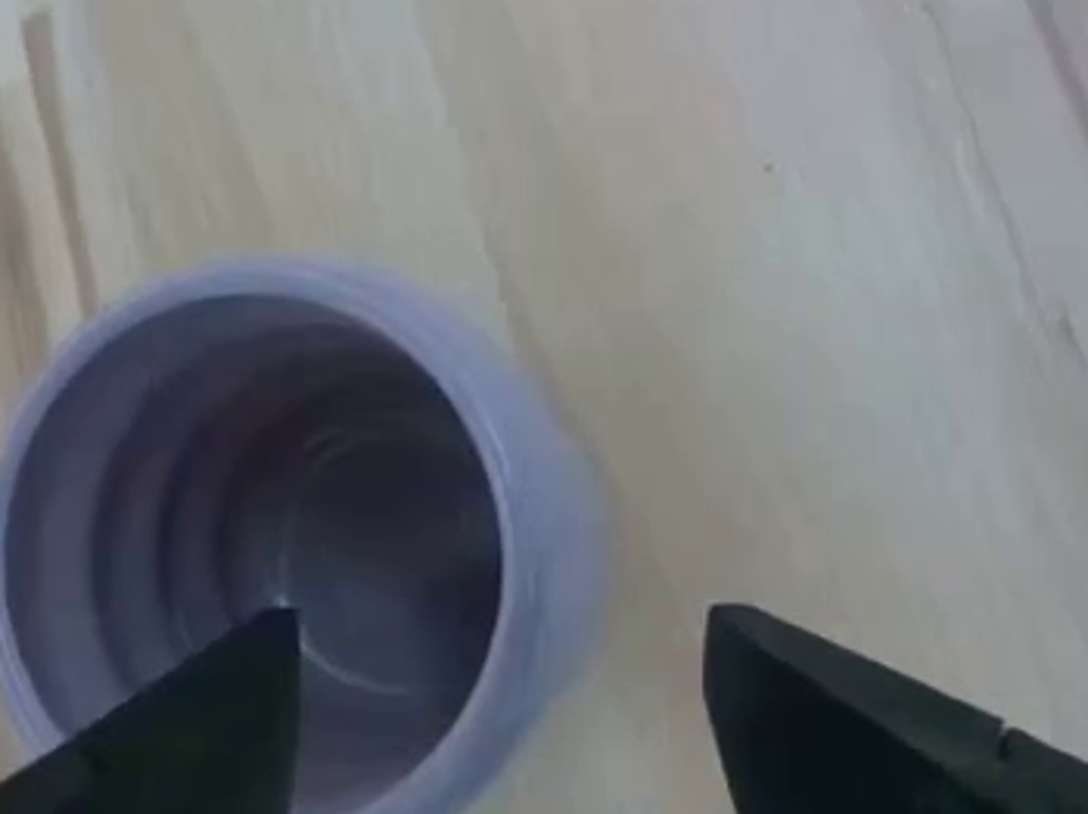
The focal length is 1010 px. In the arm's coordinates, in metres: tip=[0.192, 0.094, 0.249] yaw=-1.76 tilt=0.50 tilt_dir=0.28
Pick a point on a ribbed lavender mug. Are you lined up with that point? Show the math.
Ribbed lavender mug: at (240, 414)
Spot straight below the gripper: (583, 598)
Error right in the image ≈ -0.052 m
Error up in the image ≈ 0.032 m
Image right, in the arm's axes = (cos(yaw), sin(yaw)) = (cos(-1.76), sin(-1.76)) = (-0.188, -0.982)
Image up, in the arm's axes = (-sin(yaw), cos(yaw)) = (0.982, -0.188)
Move = error right × image right + error up × image up = -0.052 × (-0.188, -0.982) + 0.032 × (0.982, -0.188) = (0.041, 0.045) m
Target = tip + move = (0.192, 0.094) + (0.041, 0.045) = (0.233, 0.139) m
Length of the move = √(0.041² + 0.045²) = 0.061 m
Lined up (within 0.02 m)? 0.061 ≥ 0.02, so no
